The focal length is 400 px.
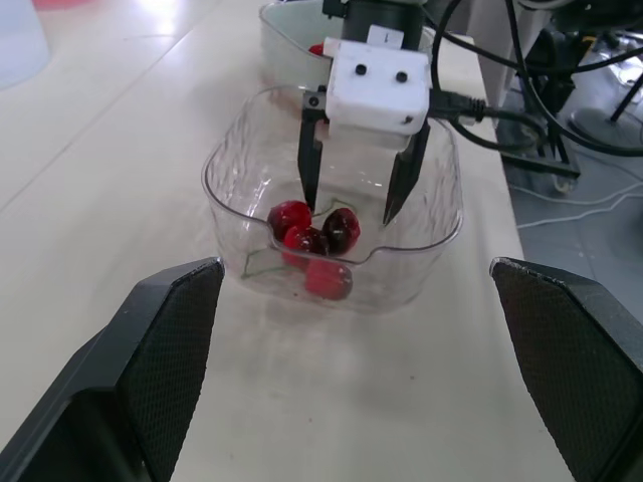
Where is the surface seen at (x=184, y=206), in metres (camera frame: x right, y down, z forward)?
(-0.105, -0.027, 0.299)

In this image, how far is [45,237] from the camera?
26.9 cm

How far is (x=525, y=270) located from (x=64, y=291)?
258 mm

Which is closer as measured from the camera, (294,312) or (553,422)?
(553,422)

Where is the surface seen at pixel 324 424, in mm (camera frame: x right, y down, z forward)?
(1, 96, 206)

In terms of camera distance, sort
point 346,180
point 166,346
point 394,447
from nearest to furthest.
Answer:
point 166,346 < point 394,447 < point 346,180

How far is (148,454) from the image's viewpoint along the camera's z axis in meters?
0.06

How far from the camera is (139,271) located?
0.26 metres

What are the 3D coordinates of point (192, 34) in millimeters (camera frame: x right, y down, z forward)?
(-173, -275, 520)

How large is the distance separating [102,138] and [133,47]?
0.19m

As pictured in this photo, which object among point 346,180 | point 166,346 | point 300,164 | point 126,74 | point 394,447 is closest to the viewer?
point 166,346

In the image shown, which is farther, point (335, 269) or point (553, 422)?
point (335, 269)

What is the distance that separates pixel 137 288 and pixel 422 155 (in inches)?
8.14

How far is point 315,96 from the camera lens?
213 mm

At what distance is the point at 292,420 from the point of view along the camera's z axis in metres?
0.21

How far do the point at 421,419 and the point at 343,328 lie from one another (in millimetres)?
68

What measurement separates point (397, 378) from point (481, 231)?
0.509 feet

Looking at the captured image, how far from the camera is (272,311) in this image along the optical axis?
9.82 inches

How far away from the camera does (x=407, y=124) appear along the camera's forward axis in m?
0.18

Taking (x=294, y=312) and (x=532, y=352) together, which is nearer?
(x=532, y=352)

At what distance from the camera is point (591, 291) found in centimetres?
7.2

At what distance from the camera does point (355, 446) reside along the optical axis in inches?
7.90
